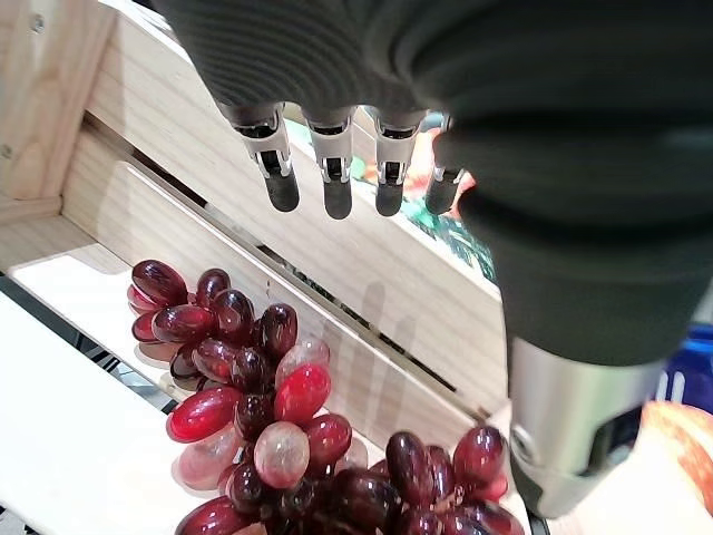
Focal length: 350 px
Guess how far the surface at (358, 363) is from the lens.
24.4 cm
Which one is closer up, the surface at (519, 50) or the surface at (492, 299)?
The surface at (519, 50)
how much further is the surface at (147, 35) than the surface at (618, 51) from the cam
16.3 cm
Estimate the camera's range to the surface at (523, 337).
6.5 cm
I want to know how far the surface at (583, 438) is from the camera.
6.8 cm
